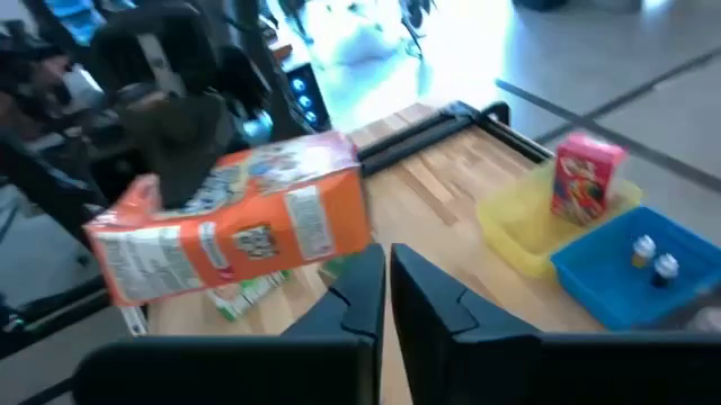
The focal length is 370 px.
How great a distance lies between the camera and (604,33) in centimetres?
259.7

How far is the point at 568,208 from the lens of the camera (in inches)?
21.12

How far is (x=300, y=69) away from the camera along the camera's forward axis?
2287mm

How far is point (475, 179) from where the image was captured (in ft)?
2.179

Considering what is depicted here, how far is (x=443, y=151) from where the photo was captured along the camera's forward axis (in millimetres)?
744

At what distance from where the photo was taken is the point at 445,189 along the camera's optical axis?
665mm

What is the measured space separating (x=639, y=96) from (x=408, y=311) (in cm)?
255.5

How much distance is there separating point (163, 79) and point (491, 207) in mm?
459

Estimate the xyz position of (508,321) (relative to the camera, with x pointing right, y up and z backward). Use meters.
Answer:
(0.025, -0.021, -0.062)

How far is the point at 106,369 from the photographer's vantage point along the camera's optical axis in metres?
0.036

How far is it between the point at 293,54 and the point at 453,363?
2638mm

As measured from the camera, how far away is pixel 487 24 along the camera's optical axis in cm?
319.5

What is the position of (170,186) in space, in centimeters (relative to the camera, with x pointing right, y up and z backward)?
(-9.2, 0.7, -17.9)

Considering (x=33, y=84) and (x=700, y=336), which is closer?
(x=700, y=336)

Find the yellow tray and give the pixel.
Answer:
[521,234]

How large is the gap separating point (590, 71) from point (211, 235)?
2.776 m

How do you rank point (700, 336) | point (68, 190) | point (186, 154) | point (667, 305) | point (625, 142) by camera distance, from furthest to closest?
point (625, 142), point (68, 190), point (667, 305), point (186, 154), point (700, 336)

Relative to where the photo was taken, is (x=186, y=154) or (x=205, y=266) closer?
(x=205, y=266)
